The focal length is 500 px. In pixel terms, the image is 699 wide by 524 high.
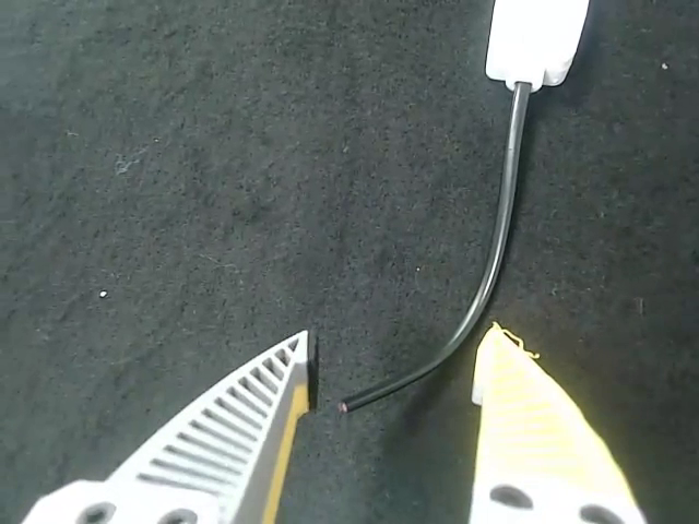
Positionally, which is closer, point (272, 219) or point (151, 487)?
point (151, 487)

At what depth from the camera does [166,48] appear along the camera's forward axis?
20.8cm

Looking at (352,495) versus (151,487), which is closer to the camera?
(151,487)

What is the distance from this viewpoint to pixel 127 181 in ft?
0.634

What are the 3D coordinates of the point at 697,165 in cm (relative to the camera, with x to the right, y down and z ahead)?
(11.5, -2.9, 15.9)

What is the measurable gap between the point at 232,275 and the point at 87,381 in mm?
62

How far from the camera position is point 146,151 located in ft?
0.642

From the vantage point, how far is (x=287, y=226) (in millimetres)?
177

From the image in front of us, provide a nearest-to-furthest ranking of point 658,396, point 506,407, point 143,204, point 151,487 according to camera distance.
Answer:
point 151,487
point 506,407
point 658,396
point 143,204

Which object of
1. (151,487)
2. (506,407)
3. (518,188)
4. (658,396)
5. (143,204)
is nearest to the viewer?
(151,487)

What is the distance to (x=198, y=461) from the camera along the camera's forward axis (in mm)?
84

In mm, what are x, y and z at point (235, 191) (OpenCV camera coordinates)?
(-38, -24, 184)

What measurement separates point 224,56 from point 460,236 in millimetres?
119

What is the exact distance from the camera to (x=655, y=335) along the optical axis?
0.486 ft

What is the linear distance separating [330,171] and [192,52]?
0.081 metres

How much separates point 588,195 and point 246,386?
125 millimetres

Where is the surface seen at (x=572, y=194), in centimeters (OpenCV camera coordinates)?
(7.7, -2.0, 16.3)

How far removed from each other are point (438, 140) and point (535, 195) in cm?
3.8

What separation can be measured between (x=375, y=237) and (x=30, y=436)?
0.138m

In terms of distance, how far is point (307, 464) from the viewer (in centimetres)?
15.5

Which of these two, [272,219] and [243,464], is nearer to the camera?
[243,464]

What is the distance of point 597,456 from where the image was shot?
8.2 centimetres

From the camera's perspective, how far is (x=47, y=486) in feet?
0.548
